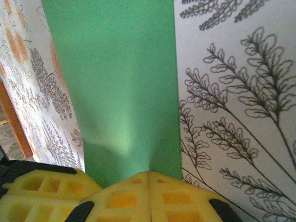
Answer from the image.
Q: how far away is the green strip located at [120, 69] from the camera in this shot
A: 7.9 cm.
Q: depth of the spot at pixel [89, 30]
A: 8.6 cm.
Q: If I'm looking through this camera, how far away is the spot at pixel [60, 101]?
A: 15.9 cm.
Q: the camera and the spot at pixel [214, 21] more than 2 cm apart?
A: Yes.
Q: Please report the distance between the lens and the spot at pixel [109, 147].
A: 11.5 cm.
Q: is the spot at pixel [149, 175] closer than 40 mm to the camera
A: No.
